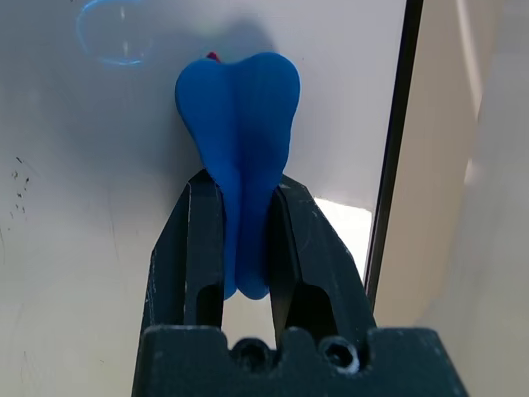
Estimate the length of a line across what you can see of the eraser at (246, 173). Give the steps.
Physical size ≈ 6.8 cm
Opposite edges: (235, 62), (260, 298)
Size in the image = √((260 − 235)² + (298 − 62)²) = 237 px
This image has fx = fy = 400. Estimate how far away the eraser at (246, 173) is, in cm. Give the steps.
Distance from the camera = focal length × physical size / size in the image = 400 × 6.8 / 237 = 11.5 cm
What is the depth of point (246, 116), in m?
0.108
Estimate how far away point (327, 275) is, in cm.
8.3
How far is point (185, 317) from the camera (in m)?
0.073
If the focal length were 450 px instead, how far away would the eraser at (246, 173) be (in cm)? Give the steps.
Distance from the camera = focal length × physical size / size in the image = 450 × 6.8 / 237 = 12.9 cm
